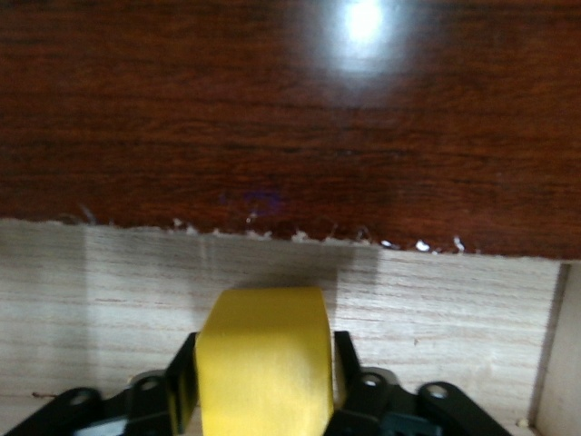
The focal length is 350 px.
Q: How much space is there between your fingertips and the block at [263, 363]?
Options: 72 mm | 40 mm
A: 40 mm
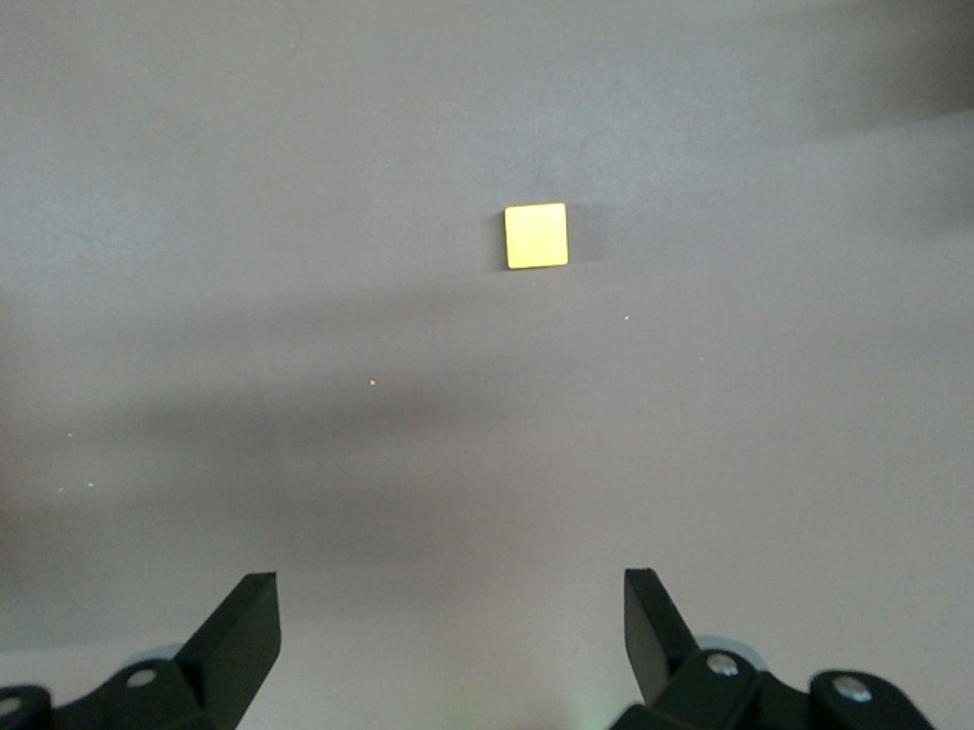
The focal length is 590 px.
Q: How much space is there between your fingertips and the yellow block at [536, 238]?
Options: 363 mm | 165 mm | 75 mm
A: 363 mm
